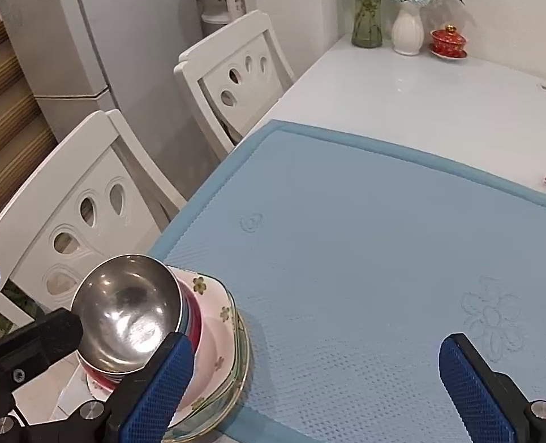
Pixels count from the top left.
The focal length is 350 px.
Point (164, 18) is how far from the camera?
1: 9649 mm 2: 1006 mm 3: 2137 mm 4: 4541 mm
2
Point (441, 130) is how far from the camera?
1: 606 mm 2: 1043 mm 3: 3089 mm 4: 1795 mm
1
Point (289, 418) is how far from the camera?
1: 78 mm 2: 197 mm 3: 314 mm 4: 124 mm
3
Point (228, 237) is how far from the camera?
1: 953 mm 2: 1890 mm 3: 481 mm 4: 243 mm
3
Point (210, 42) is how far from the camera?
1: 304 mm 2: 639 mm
2
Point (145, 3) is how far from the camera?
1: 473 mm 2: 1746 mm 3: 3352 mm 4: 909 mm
4
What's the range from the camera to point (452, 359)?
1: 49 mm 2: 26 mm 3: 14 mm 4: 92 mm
4
